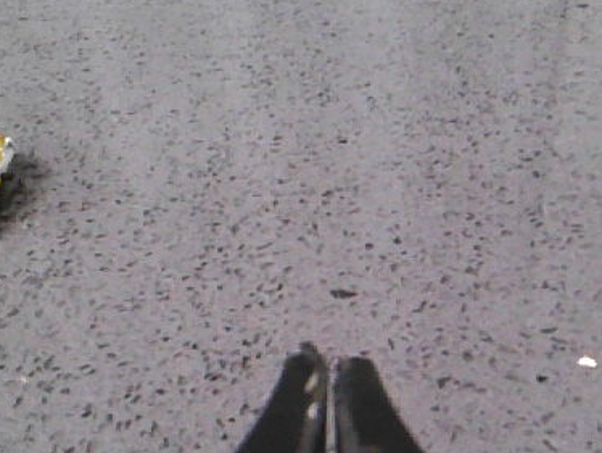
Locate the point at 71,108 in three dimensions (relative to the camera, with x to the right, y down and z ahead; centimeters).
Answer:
(-7.8, -4.0, 27.0)

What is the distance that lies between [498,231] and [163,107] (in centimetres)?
12.3

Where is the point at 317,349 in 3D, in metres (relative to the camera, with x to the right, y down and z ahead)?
(0.004, 0.027, 0.178)

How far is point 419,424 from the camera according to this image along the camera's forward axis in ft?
0.53

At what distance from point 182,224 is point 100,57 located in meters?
0.11

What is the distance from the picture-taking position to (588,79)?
0.26 metres

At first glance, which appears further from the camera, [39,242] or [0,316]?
[39,242]

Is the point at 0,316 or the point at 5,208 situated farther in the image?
the point at 5,208

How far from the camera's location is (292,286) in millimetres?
194

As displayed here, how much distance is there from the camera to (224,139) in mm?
248

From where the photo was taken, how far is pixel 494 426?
0.16 metres

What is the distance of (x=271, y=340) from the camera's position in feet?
0.60

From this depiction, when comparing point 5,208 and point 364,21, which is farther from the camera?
point 364,21

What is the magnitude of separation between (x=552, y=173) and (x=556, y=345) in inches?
2.58

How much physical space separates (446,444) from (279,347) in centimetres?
4.4

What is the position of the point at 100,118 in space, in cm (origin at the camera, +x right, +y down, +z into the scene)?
(-6.6, -3.6, 26.4)

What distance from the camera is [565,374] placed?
0.547 ft

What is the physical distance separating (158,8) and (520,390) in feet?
0.76

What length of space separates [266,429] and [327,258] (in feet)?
0.37

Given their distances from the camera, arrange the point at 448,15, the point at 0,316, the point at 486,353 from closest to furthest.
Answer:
the point at 486,353 → the point at 0,316 → the point at 448,15

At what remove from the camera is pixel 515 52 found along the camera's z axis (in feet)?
0.91

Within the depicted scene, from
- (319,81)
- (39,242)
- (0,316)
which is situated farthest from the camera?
(319,81)

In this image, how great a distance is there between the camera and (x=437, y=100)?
25.6 cm
